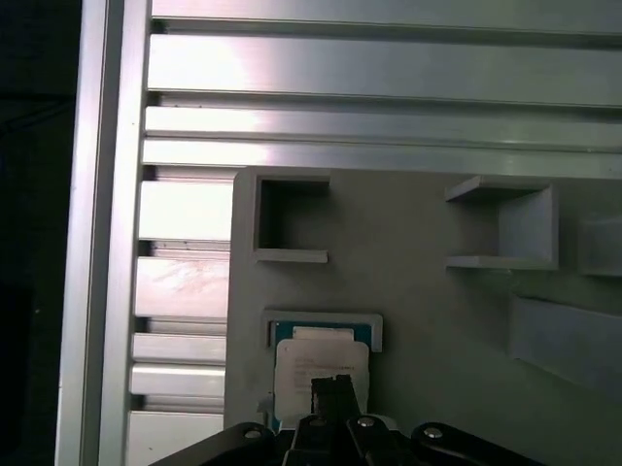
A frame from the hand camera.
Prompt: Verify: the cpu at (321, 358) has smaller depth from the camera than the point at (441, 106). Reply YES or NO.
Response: YES

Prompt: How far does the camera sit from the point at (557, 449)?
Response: approximately 7.5 inches

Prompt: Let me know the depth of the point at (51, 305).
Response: approximately 40.0 inches

